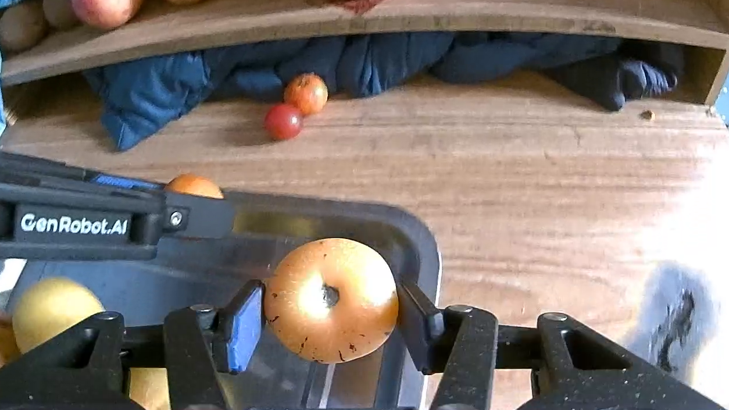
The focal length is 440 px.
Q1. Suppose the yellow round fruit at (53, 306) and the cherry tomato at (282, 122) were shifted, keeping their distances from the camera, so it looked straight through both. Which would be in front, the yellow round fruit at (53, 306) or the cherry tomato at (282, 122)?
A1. The yellow round fruit.

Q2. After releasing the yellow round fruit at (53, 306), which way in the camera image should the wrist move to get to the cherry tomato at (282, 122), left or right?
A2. Right.

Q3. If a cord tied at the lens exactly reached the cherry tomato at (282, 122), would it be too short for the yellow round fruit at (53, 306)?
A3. No.

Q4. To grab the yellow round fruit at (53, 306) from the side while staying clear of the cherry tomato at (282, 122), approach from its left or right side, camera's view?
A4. Left.

